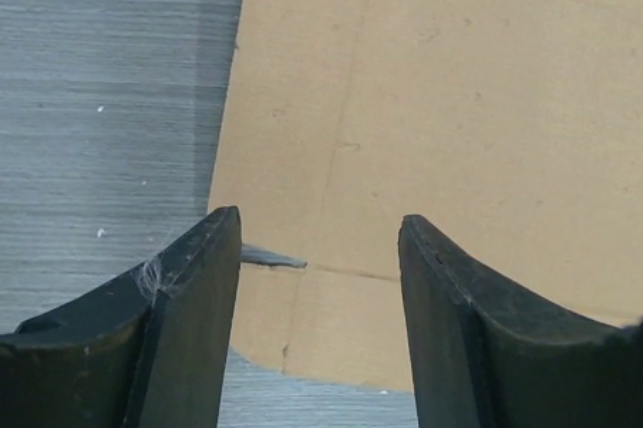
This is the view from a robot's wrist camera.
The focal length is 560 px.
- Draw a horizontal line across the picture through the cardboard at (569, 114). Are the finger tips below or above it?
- below
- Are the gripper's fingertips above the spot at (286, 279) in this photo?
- yes
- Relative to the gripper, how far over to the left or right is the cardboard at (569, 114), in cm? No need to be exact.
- right: 13 cm
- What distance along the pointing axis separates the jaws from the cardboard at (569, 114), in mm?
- 117 mm
